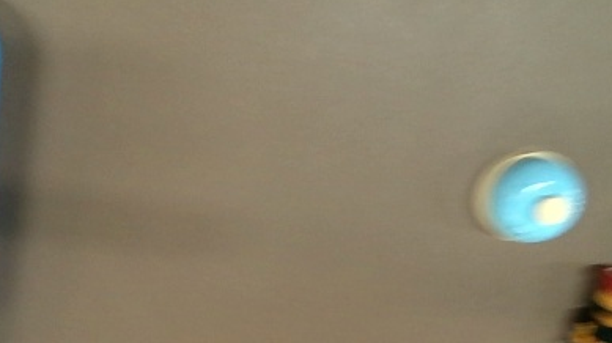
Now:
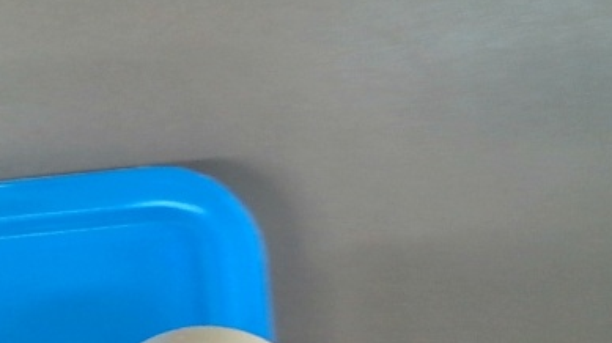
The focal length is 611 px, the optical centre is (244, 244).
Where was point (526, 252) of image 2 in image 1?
[174, 116]
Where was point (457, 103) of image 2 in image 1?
[151, 6]
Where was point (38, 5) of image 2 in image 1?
out of view
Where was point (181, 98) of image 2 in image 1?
out of view
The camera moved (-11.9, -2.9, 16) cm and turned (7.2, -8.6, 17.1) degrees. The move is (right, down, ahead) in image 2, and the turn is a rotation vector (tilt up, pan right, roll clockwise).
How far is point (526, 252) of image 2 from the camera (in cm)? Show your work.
Match in image 1: (174, 116)
Lens distortion: small
Corrected for the turn = (174, 116) rotated by (-7.2, 8.6, -17.1) degrees = (243, 206)
Parallax in x = 243 - 526 = -283 px
Pixels from centre = 243 - 244 = -1 px
Depth = (focal length * move right - pixels from centre * move ahead) / parallax = (611 * (-11.9) - (-1) * 16) / (-283) = (-7270.9 - (-16)) / (-283) = -7254.9 / (-283) = 25.6 cm
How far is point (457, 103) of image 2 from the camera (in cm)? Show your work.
Match in image 1: (151, 6)
Lens distortion: small
Corrected for the turn = (151, 6) rotated by (-7.2, 8.6, -17.1) degrees = (193, 115)
Parallax in x = 193 - 457 = -264 px
Pixels from centre = 193 - 244 = -51 px
Depth = (focal length * move right - pixels from centre * move ahead) / parallax = (611 * (-11.9) - (-51) * 16) / (-264) = (-7270.9 - (-816)) / (-264) = -6454.9 / (-264) = 24.5 cm
